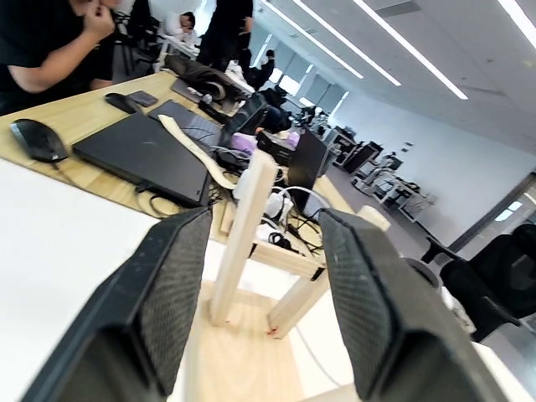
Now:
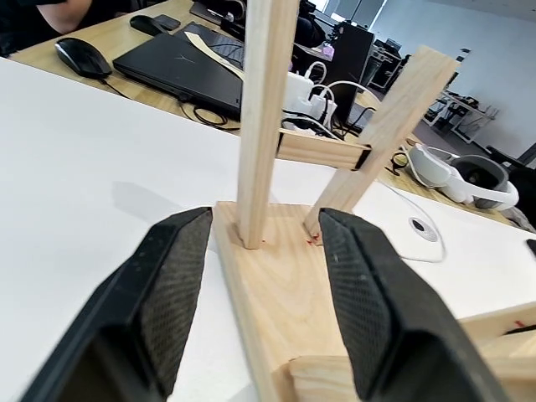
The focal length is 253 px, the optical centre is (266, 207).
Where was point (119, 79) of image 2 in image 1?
[76, 162]
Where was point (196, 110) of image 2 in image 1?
[152, 200]
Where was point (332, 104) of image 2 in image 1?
[289, 203]
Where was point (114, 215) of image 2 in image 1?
[17, 356]
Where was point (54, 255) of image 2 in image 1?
out of view
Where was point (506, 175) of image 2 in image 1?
[439, 279]
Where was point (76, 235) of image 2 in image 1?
out of view
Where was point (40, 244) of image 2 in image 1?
out of view
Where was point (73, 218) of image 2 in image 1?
out of view
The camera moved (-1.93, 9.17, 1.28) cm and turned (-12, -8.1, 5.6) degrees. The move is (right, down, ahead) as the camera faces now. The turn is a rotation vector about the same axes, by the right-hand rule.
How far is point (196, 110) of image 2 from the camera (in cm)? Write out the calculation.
Same point in image 1: (152, 200)
Lens distortion: small
Corrected for the turn = (152, 200) rotated by (12, 8.1, -5.6) degrees = (188, 157)
Shift in y = 157 - 110 = 47 px
Pixels from centre = 157 - 207 = -50 px
Depth = (focal length · move down - pixels from centre · move ahead) / shift = (253 · 9.17 - (-50) · 1.28) / 47 = (2320.01 - (-64)) / 47 = 2384.01 / 47 = 50.7 cm
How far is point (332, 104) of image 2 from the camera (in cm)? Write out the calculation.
Same point in image 1: (289, 203)
Lens distortion: small
Corrected for the turn = (289, 203) rotated by (12, 8.1, -5.6) degrees = (324, 144)
Shift in y = 144 - 104 = 40 px
Pixels from centre = 144 - 207 = -63 px
Depth = (focal length · move down - pixels from centre · move ahead) / shift = (253 · 9.17 - (-63) · 1.28) / 40 = (2320.01 - (-80.64)) / 40 = 2400.65 / 40 = 60.0 cm
